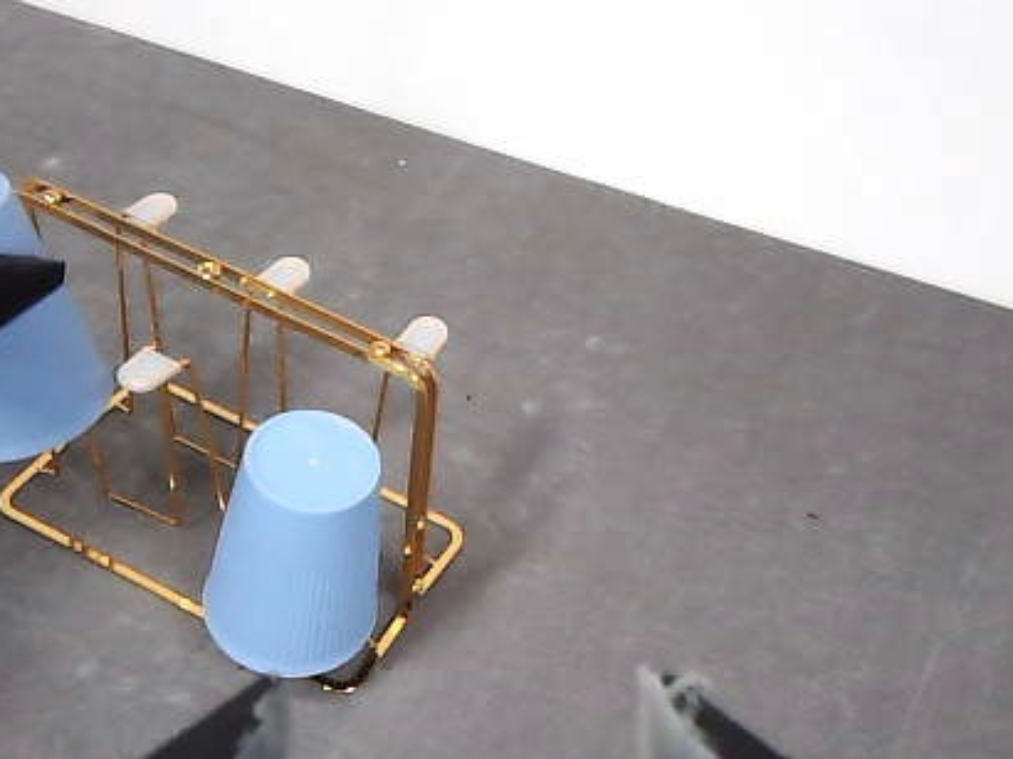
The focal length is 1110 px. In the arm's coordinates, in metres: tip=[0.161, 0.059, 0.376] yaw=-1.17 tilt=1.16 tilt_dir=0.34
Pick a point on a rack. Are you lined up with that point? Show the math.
Rack: pixel (211, 273)
Where the gripper would land if lowered straight down: below the image
Gap right in the image: about -0.094 m
Gap up in the image: about 0.337 m
Image right, in the arm's axes = (cos(yaw), sin(yaw)) = (cos(-1.17), sin(-1.17)) = (0.390, -0.921)
Image up, in the arm's axes = (-sin(yaw), cos(yaw)) = (0.921, 0.390)
Move = gap right * image right + gap up * image up = -0.094 * (0.390, -0.921) + 0.337 * (0.921, 0.390) = (0.274, 0.218) m
Target = tip + move = (0.161, 0.059) + (0.274, 0.218) = (0.435, 0.277) m
Distance to move = sqrt(0.274^2 + 0.218^2) = 0.350 m
Lined up (within 0.02 m)? 0.350 >= 0.02, so no
